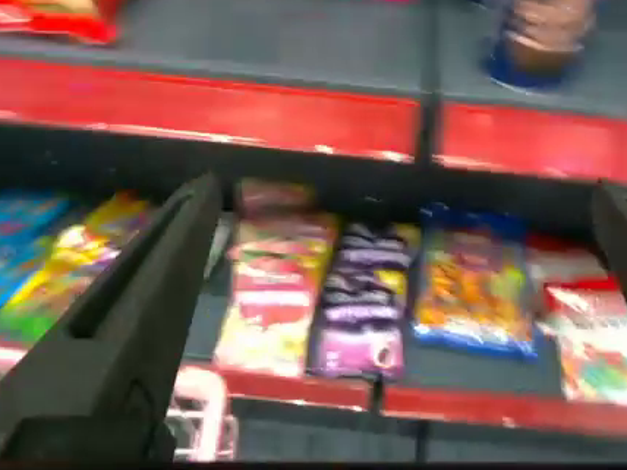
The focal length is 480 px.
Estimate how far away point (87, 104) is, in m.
0.324
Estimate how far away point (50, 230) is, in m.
0.831
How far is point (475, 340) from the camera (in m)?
0.632
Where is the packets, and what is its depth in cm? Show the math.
Position in the image: (359, 295)
Edge pixels: (321, 296), (407, 305)
Size in the image = √((407 - 321)² + (305 - 296)²) = 86 px
Actual size ≈ 12.4 cm
Distance = focal length · actual size / size in the image = 480 · 12.4 / 86 = 69.2 cm
